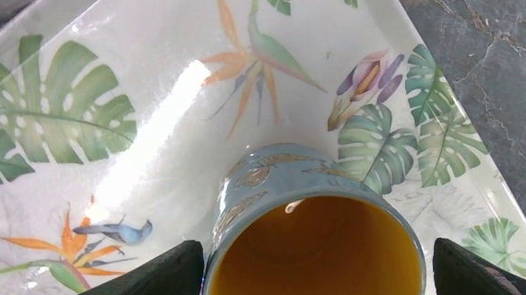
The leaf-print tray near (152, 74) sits 14.6 centimeters from the gripper's fingertips.
